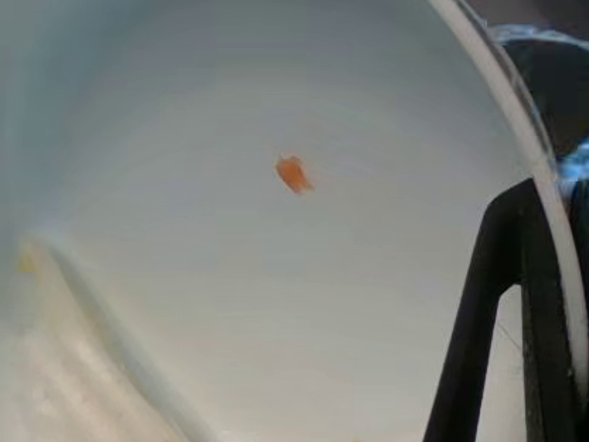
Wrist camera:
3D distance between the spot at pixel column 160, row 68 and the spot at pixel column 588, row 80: 69.8 centimetres
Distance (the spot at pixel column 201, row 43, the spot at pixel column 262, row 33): 1.2 centimetres
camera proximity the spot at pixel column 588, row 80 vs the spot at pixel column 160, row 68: The spot at pixel column 160, row 68
